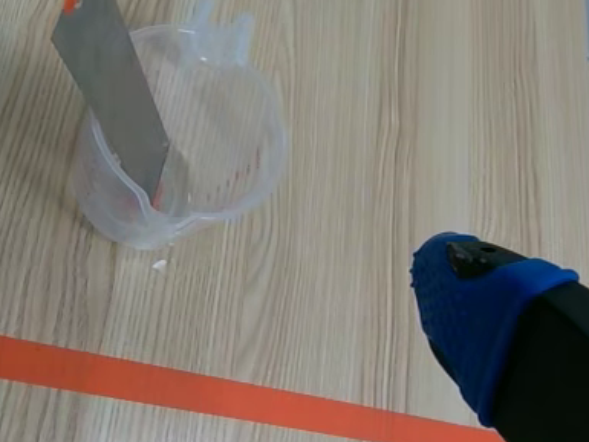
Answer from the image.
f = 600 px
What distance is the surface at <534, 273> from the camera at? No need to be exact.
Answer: Depth: 4 inches.
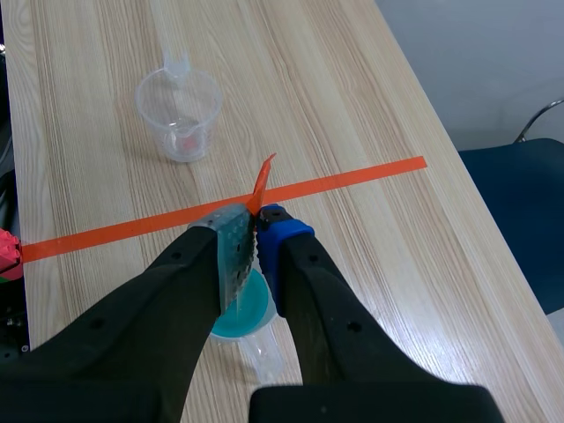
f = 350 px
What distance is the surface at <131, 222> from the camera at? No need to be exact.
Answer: Depth: 16 inches.
